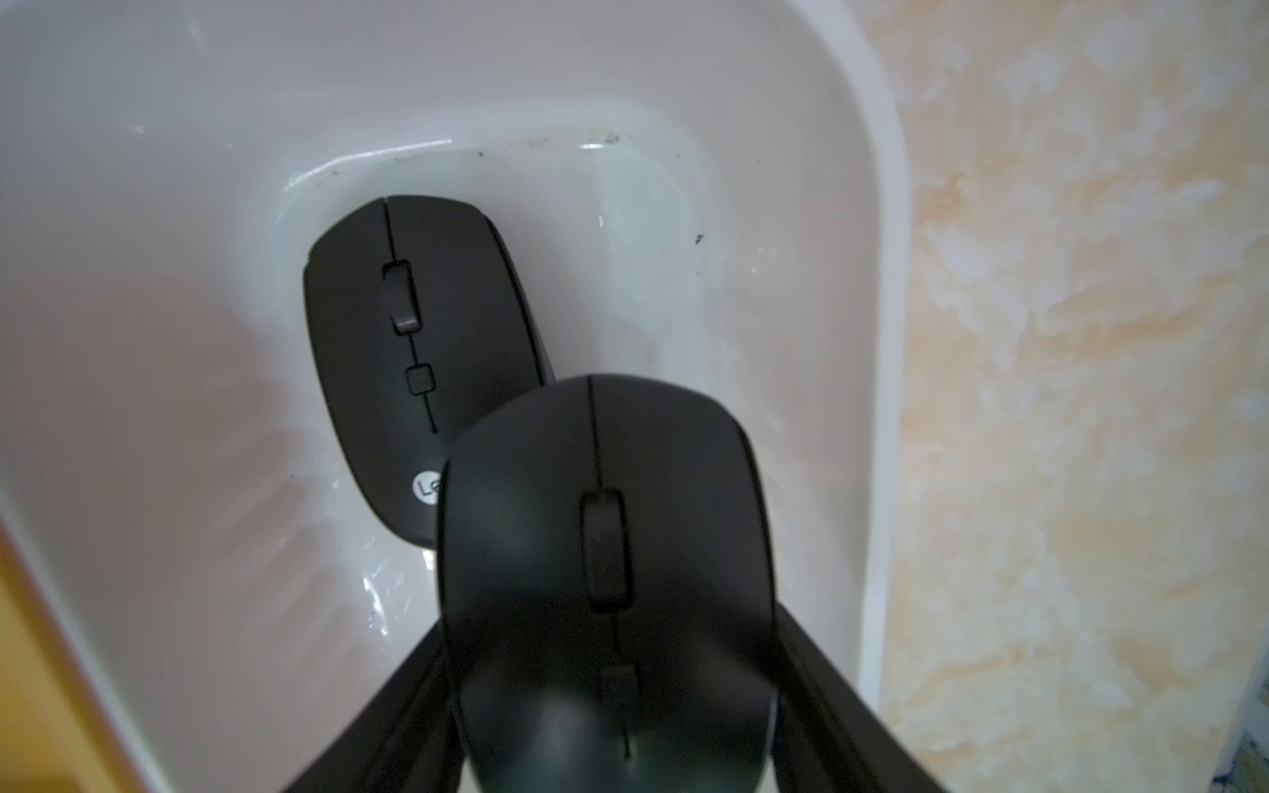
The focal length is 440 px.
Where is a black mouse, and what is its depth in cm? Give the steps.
Position in the image: (605, 543)
Endpoints: (439, 583), (773, 583)
Size in pixels = 773 - 439 = 334 px
Physical size ≈ 5.3 cm
Distance = focal length * physical size / size in pixels = 440 * 5.3 / 334 = 7.0 cm
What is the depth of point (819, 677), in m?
0.064
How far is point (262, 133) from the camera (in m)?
0.102
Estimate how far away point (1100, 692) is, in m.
0.217
